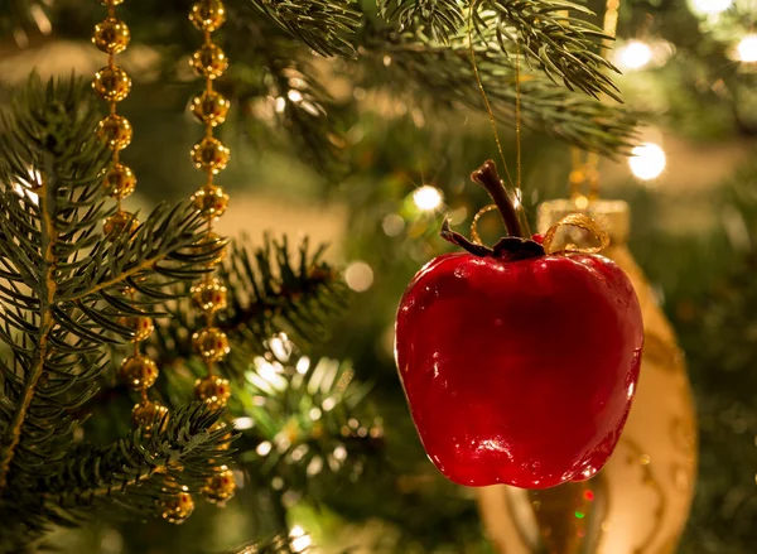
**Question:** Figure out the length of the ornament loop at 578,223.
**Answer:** 14 millimetres

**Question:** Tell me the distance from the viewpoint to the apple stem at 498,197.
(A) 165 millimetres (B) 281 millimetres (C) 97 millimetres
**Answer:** (B)

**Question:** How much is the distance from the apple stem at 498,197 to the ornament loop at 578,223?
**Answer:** 20 millimetres

